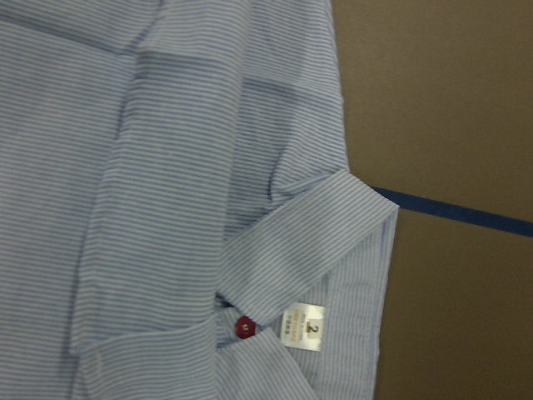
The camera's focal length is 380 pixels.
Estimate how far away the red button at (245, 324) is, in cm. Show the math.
Actual span ≈ 1.2 cm
Edge pixels: (245, 316), (245, 338)
Span in the image = 338 - 316 = 22 px
Depth = focal length · actual span / span in the image = 380 · 1.2 / 22 = 20.7 cm
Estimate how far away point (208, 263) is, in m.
0.21
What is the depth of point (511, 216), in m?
0.26
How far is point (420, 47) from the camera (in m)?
0.26
